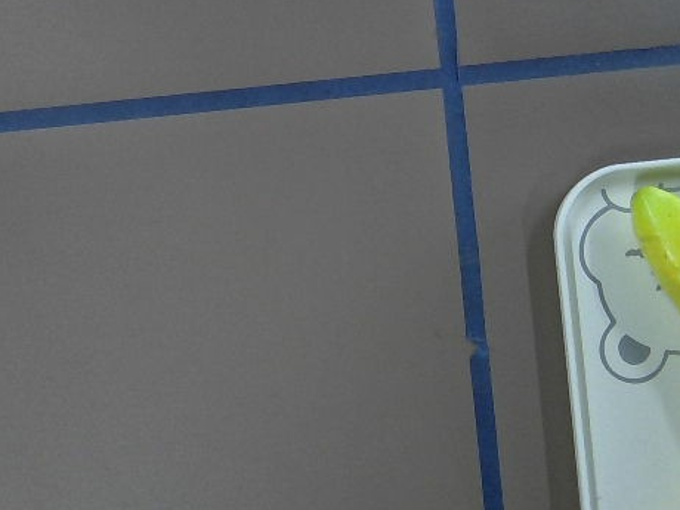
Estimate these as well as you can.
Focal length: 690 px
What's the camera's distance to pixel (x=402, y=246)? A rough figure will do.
34 centimetres
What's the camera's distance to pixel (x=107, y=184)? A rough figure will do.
34 centimetres
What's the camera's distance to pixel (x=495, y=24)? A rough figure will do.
34 centimetres
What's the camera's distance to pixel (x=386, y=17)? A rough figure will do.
34 centimetres
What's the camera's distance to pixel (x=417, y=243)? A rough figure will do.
34 centimetres
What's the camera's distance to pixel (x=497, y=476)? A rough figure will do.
35 centimetres
